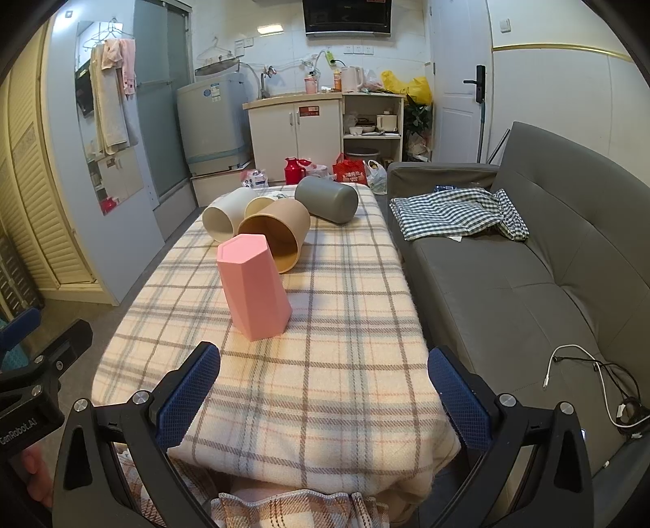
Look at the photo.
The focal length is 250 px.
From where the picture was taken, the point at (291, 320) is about 27.1 centimetres away.
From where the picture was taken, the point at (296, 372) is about 21.9 centimetres away.
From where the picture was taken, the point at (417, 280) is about 72.1 centimetres away.
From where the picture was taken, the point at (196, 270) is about 35.2 centimetres away.
